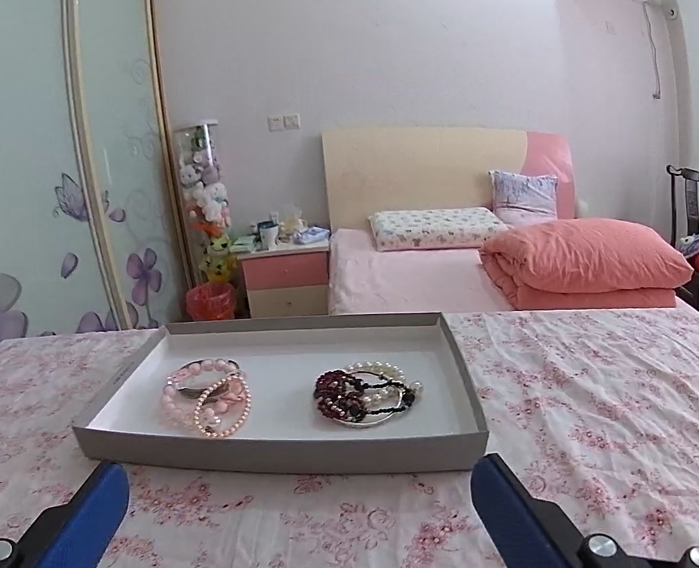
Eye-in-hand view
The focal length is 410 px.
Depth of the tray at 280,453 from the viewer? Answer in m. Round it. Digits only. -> 0.26
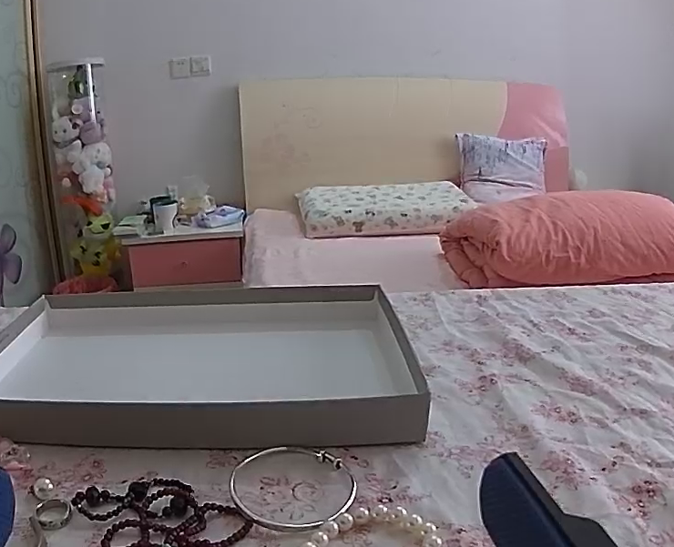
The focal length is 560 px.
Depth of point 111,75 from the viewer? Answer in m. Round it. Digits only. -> 2.18
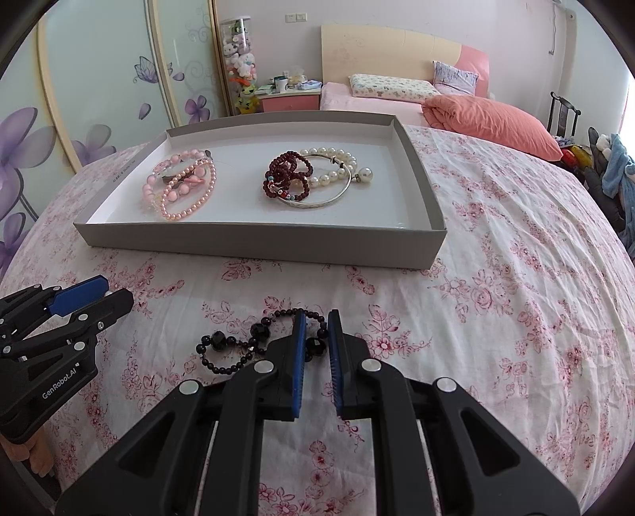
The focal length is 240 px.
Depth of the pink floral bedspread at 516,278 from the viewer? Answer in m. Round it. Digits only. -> 0.14
